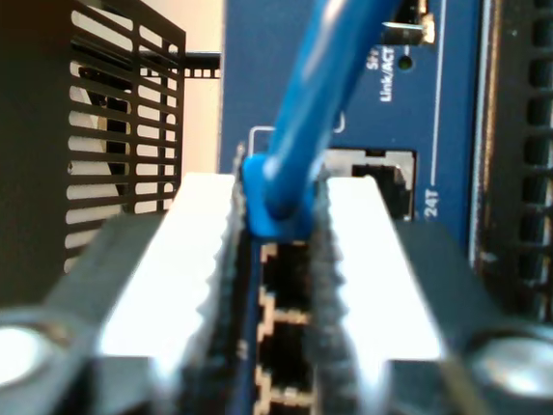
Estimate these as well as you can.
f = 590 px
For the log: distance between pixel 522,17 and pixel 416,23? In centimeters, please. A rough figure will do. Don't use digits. Two centimetres.
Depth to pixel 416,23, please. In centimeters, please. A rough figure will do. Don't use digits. Ten centimetres.
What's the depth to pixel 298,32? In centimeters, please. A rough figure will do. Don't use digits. Ten centimetres.
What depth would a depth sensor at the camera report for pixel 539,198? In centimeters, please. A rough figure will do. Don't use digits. Nine centimetres.
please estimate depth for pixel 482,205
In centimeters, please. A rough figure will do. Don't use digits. Nine centimetres.
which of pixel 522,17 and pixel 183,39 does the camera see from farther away Pixel 183,39.
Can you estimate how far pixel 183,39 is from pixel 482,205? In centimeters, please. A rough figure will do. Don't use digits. Forty-eight centimetres.
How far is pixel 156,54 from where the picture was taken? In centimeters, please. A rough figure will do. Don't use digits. Forty-eight centimetres.
